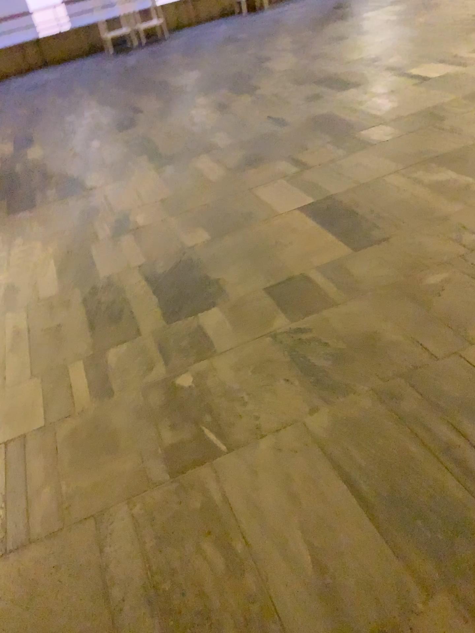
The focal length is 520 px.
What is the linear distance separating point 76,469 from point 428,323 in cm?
127

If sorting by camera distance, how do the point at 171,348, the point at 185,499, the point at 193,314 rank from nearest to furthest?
the point at 185,499, the point at 171,348, the point at 193,314

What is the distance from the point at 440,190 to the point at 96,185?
2.37m

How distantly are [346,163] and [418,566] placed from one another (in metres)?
2.52

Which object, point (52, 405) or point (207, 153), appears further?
point (207, 153)

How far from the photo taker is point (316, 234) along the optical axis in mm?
2555

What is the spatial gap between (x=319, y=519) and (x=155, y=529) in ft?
1.44

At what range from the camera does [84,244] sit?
9.90ft

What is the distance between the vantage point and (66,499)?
1554 millimetres

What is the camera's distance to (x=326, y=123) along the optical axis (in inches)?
155

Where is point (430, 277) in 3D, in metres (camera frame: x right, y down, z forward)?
(0.77, -0.13, 2.07)

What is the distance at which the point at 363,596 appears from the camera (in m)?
1.17

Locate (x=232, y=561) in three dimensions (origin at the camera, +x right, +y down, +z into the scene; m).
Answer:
(-0.01, 0.62, 1.29)

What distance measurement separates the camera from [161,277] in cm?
253

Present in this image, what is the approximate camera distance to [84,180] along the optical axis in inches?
156

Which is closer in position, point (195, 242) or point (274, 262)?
point (274, 262)

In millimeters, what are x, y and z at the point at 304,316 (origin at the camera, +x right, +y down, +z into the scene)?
(265, 26, 2041)

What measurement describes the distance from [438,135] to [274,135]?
120cm

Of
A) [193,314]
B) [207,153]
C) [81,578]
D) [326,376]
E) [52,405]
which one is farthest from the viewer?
[207,153]

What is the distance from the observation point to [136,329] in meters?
2.20

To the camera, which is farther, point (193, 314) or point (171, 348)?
point (193, 314)

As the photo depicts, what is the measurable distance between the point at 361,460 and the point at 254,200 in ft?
6.24

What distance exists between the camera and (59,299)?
2.55 metres
